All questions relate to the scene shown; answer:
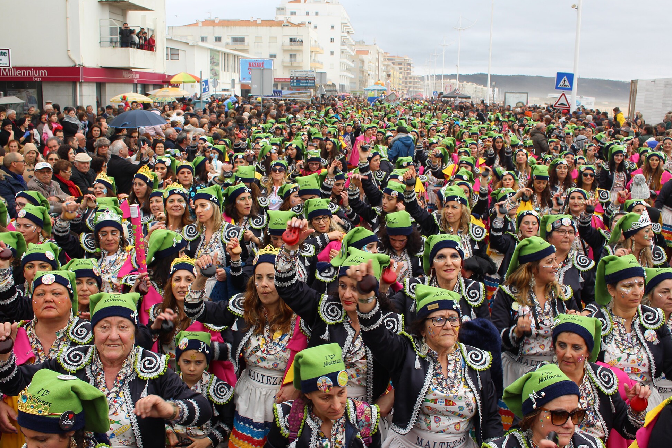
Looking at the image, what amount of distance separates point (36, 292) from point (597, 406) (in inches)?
147

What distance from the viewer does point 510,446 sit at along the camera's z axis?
117 inches

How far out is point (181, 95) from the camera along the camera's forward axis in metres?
27.6

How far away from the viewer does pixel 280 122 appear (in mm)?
20792

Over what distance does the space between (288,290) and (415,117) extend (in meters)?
30.3

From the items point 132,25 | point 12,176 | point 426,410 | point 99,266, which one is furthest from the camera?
point 132,25

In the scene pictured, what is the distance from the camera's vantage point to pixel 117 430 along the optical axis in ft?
11.4

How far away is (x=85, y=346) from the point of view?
3725mm

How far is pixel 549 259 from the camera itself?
4799mm

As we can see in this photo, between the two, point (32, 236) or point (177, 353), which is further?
point (32, 236)

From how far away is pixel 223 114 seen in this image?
24575 millimetres

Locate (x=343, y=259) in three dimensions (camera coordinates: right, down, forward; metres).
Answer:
(0.05, 0.26, 4.42)

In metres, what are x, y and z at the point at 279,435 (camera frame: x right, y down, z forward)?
(-0.31, 1.17, 3.36)

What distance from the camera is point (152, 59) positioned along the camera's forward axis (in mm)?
32173

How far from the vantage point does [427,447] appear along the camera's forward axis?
12.0 ft

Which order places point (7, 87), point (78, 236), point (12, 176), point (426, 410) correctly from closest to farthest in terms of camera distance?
point (426, 410) < point (78, 236) < point (12, 176) < point (7, 87)

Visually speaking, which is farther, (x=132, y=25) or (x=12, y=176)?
(x=132, y=25)

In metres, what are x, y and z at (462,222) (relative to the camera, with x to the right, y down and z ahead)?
(1.41, -0.02, 6.77)

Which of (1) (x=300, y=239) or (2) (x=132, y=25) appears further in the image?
(2) (x=132, y=25)

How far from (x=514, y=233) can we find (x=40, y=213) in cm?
559

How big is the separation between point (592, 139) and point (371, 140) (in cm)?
633

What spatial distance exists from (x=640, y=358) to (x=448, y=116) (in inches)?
1065

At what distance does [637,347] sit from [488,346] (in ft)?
3.62
